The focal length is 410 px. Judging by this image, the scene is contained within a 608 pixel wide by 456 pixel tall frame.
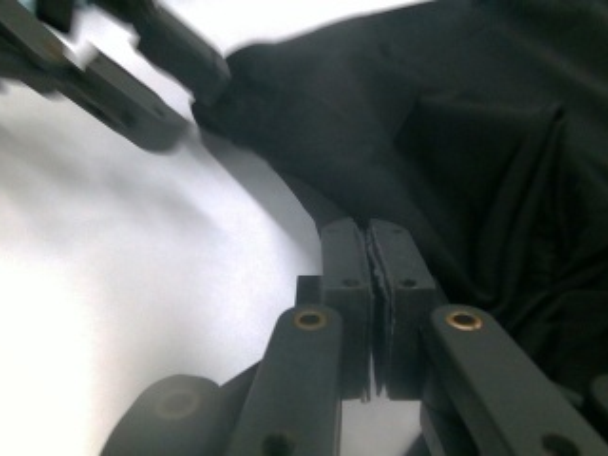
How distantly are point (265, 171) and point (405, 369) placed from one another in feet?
0.432

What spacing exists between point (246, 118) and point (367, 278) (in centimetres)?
12.6

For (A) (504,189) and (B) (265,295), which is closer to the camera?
(A) (504,189)

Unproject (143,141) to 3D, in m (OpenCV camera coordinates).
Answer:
(-0.058, -0.031, 0.152)

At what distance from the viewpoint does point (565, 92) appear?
0.189 m

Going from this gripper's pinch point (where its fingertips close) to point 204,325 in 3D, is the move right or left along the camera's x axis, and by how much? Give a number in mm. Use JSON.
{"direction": "left", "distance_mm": 51}

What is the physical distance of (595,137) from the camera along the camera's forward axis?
0.173 meters

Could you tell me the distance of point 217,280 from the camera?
0.164 m

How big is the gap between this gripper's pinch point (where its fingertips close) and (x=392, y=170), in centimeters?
5.9

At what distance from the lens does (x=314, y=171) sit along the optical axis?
0.162 metres

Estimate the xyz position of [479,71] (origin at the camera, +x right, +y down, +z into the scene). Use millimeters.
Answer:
(90, -80, 206)

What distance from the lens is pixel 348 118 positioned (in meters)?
0.180

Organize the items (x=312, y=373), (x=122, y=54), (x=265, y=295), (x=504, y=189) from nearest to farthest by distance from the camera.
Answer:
(x=312, y=373)
(x=504, y=189)
(x=265, y=295)
(x=122, y=54)

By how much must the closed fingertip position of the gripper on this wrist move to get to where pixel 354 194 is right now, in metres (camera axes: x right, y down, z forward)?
(0.004, -0.018, 0.037)

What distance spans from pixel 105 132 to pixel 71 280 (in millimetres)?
85

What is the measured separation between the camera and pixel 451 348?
61mm

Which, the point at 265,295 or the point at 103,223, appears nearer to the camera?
the point at 265,295

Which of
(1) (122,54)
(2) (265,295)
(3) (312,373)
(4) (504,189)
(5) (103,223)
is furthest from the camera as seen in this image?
(1) (122,54)

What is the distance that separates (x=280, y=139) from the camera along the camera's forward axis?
0.579 feet

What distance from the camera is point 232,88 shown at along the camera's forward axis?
0.608 feet

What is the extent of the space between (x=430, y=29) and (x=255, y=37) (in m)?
0.103

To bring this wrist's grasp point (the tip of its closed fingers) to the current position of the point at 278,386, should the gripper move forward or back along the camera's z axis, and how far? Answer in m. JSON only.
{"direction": "back", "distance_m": 0.057}

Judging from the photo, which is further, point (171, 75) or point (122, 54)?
point (122, 54)

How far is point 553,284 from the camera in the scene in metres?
0.112

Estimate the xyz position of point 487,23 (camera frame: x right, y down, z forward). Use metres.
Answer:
(0.103, -0.115, 0.226)

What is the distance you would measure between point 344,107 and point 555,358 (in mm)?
131

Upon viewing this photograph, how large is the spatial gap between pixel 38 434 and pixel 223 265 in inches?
3.23
